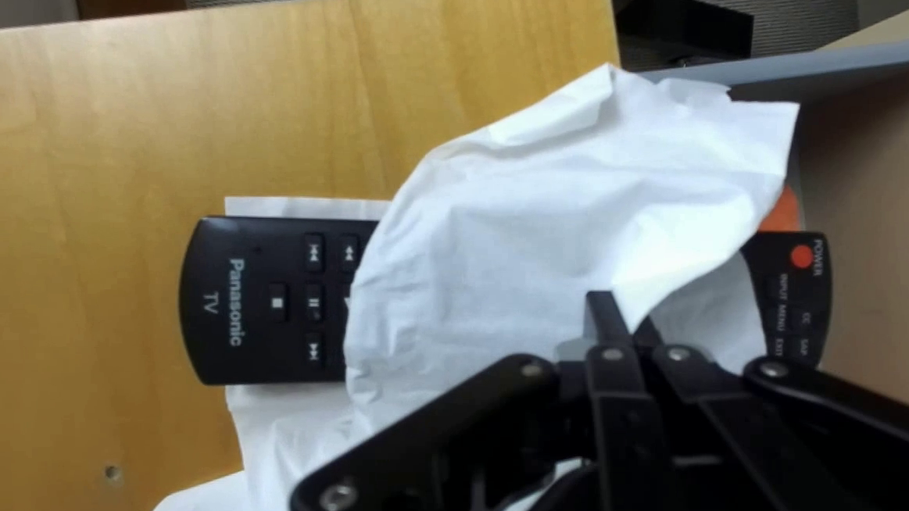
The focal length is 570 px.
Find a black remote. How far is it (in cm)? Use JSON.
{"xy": [269, 266], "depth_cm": 17.0}
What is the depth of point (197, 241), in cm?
16.8
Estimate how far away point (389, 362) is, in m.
0.168
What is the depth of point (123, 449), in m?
0.185
